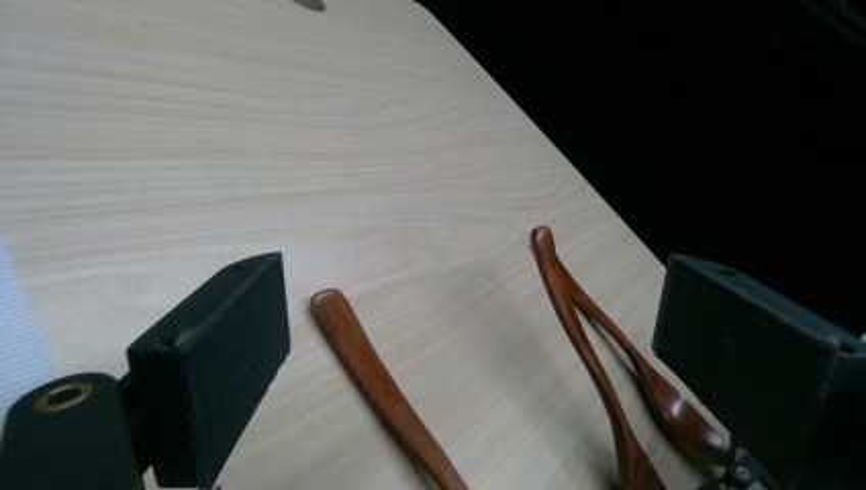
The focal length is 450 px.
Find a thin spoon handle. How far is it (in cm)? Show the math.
Location: (338, 321)
Edges: (370, 404), (398, 386)
Apparent span = sqrt((398 - 370)^2 + (404 - 386)^2) = 33 px
Real span ≈ 1.3 cm
Depth = focal length * real span / apparent span = 450 * 1.3 / 33 = 17.7 cm
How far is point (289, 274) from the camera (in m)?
0.19
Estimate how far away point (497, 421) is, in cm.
20.8
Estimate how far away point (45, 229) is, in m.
0.15
